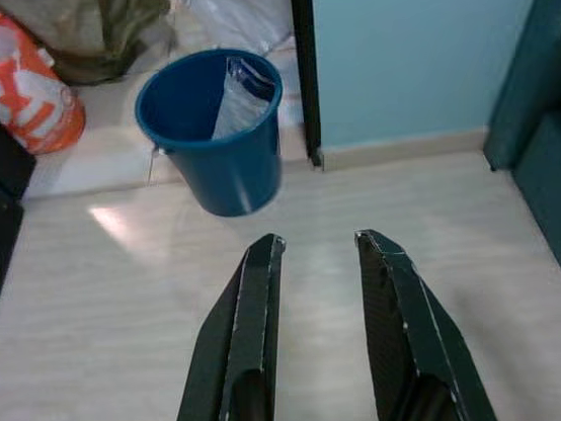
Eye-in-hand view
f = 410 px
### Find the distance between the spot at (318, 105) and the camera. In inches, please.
33.5

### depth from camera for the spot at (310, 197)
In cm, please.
95.4

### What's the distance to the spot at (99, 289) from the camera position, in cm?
87.8

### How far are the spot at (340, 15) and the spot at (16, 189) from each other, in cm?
86.4

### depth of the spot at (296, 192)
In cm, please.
96.8

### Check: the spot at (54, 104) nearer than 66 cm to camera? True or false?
false

